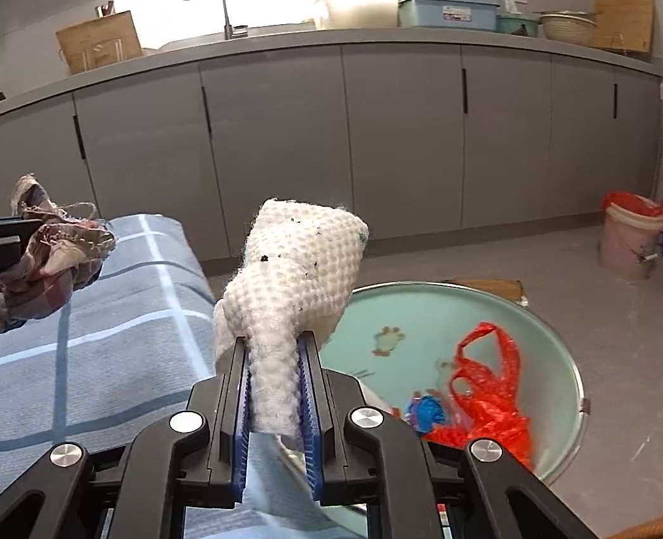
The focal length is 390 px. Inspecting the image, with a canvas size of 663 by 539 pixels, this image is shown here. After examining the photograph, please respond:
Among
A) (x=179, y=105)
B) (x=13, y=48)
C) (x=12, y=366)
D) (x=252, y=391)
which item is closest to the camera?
(x=252, y=391)

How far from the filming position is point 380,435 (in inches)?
2.97

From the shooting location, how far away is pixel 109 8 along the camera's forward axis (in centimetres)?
117.3

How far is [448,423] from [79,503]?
315mm

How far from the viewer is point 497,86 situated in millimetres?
1151

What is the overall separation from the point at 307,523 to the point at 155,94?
116.1 cm

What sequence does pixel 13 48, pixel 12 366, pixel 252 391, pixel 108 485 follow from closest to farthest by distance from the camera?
1. pixel 108 485
2. pixel 252 391
3. pixel 12 366
4. pixel 13 48

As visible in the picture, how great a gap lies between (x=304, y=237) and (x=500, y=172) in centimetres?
136.3

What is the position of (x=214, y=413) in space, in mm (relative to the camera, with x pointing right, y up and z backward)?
(-25, -33, -82)

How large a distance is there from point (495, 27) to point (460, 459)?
5.407ft

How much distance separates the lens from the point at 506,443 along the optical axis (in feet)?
0.797

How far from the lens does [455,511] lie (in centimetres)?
6.8

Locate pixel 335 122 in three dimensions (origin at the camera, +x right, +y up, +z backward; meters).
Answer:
(0.022, 0.444, -1.135)

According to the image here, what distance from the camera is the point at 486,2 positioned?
1181 millimetres

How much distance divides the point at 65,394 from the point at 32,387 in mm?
35

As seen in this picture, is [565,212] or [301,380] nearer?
[301,380]

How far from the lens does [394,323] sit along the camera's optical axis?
0.346 metres

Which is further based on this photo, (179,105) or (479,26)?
(479,26)

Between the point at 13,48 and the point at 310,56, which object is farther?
the point at 13,48

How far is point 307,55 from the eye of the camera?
102.3 centimetres

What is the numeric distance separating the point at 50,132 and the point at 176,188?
1.579ft

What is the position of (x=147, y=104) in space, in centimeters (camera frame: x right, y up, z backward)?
(-53.6, 49.4, -100.4)

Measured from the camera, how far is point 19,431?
18.3cm
